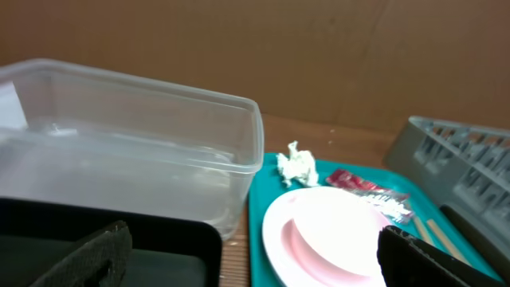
(1) How far in front of the end effector tip, along its axis, is the white tissue, in cm? Roughly is fine. Answer in JSON.
Solution: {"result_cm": 28}
(2) Horizontal alignment with the white tissue requires moving which way, left or right? Answer in JSON.
Solution: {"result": "right"}
